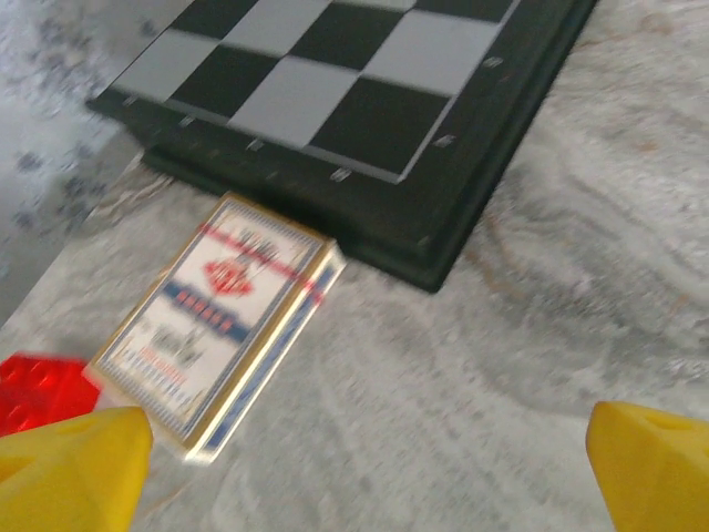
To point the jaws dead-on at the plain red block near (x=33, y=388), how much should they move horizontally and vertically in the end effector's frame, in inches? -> left: 4.9 and down: 1.7
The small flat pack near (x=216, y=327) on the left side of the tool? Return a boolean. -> true
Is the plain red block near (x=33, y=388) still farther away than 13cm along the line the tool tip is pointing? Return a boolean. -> false
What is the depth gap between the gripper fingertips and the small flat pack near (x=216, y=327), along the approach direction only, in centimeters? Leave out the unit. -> 6.4
